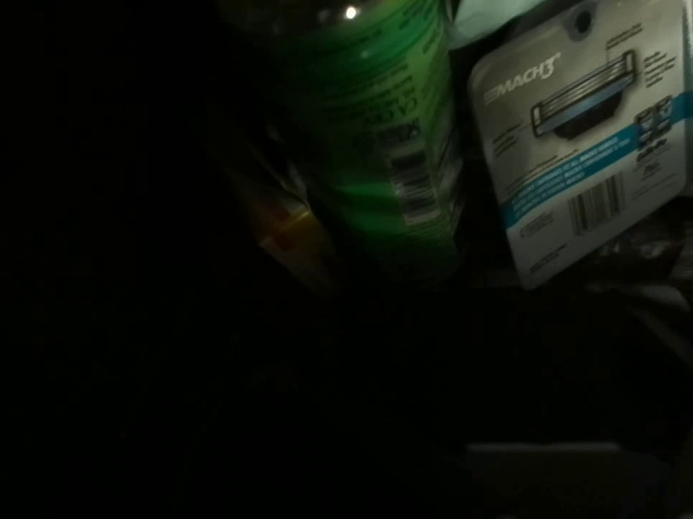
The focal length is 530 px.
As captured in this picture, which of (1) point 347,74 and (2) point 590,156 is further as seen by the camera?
(2) point 590,156

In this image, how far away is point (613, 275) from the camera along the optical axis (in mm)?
271

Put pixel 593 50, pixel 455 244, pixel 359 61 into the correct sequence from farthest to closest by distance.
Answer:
pixel 455 244 > pixel 593 50 > pixel 359 61

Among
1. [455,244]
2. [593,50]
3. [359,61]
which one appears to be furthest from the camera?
[455,244]

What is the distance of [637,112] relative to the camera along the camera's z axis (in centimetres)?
21.6

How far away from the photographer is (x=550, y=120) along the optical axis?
20.5 cm

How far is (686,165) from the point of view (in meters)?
0.239

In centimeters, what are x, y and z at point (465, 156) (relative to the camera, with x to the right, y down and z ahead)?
(4.9, -4.2, 21.4)

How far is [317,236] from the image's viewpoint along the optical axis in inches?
8.94

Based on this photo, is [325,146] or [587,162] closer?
[325,146]

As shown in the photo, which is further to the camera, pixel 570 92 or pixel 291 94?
pixel 570 92

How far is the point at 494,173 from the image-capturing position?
20.5 cm

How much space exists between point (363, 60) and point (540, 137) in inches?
3.61

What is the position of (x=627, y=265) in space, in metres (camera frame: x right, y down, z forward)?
(0.148, 0.003, 0.269)

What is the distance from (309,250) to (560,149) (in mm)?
113

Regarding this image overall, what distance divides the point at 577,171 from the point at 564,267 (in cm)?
4.9

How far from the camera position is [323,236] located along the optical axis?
229 millimetres

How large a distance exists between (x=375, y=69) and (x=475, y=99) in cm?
5.1

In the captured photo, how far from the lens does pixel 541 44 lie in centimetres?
18.7

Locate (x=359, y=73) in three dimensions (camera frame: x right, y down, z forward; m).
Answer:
(0.004, -0.054, 0.155)

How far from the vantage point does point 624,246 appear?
0.265 meters

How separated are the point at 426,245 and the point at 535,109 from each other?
0.070 m

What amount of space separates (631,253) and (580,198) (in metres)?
0.063
